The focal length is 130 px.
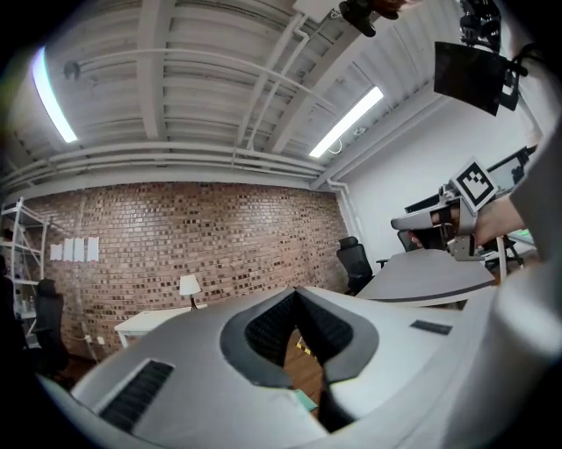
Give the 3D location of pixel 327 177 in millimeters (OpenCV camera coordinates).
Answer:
(778, -836, 2330)

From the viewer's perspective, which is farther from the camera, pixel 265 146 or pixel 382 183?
pixel 382 183

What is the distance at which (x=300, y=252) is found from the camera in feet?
6.758

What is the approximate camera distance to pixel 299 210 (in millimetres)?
2330

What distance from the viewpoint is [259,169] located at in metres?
1.904

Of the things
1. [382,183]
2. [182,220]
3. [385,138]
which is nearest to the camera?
[182,220]

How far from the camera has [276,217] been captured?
2033 mm

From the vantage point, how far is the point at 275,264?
5.850 ft

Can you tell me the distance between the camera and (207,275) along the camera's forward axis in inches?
51.72

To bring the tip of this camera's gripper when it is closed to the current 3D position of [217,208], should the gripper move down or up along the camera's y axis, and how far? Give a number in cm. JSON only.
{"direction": "up", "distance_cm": 23.9}

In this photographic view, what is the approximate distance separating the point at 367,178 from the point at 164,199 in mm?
3358

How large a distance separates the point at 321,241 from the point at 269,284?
1236mm

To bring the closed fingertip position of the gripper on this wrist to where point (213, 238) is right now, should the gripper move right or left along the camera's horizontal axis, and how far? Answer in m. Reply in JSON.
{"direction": "left", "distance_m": 0.885}

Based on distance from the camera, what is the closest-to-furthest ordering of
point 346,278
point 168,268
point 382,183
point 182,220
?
point 168,268 → point 182,220 → point 382,183 → point 346,278

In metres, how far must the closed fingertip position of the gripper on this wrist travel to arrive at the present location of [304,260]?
2.032

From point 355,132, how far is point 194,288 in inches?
98.66

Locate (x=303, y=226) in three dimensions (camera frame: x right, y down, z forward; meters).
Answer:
(0.297, 0.075, 2.254)

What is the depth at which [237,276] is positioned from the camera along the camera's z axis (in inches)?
58.37

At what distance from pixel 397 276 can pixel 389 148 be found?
2.350 m

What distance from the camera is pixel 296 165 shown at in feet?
7.375

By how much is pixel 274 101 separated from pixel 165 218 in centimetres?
189.9

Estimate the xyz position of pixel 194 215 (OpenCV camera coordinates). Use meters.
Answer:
(-1.127, -0.087, 1.436)

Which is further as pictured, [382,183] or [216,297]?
[382,183]

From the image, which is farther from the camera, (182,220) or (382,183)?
(382,183)

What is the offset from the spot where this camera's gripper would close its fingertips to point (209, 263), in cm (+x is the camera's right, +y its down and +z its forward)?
(-89.5, 42.5, 125.7)

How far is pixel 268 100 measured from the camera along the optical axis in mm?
993

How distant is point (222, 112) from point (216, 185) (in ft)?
3.133
